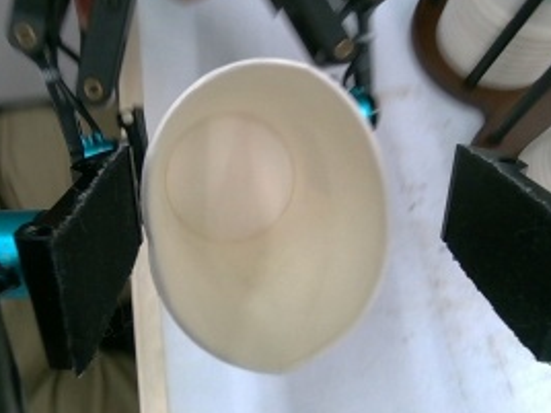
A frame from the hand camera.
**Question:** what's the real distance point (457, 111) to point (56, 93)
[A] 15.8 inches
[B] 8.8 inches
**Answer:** B

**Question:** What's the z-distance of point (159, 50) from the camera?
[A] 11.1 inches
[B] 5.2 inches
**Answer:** A

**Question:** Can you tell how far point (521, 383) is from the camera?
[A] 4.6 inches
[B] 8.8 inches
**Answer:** B

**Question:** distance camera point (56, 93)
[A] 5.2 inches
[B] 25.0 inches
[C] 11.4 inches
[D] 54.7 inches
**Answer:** A

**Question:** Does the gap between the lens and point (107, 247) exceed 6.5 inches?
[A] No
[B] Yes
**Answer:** A

